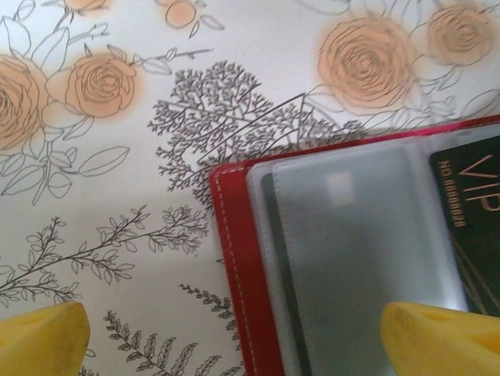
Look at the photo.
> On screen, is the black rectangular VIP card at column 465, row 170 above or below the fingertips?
In the shot, the black rectangular VIP card at column 465, row 170 is above the fingertips.
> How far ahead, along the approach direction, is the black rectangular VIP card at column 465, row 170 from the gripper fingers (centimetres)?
3.6 cm along the approach axis.
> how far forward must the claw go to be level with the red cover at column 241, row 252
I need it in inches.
1.0 in or so.
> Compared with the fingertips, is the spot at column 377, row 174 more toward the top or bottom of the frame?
The spot at column 377, row 174 is closer to the top edge than the fingertips.
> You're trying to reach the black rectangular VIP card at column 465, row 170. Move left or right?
The answer is right.
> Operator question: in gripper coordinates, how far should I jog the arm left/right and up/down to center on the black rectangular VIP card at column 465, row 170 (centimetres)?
You'd move 7.8 cm to the right and 3.1 cm up.
